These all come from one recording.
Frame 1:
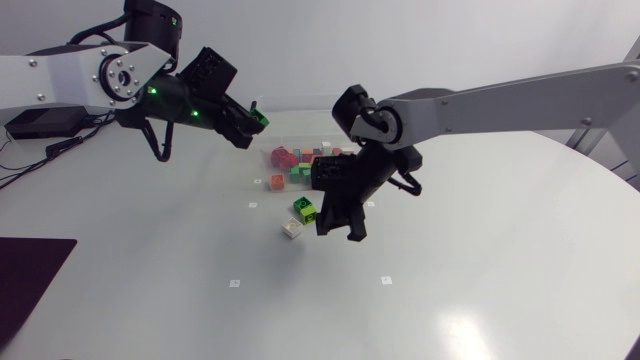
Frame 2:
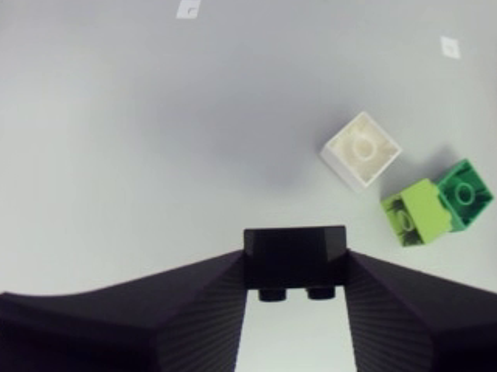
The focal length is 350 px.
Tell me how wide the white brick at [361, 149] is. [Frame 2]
1.4 inches.

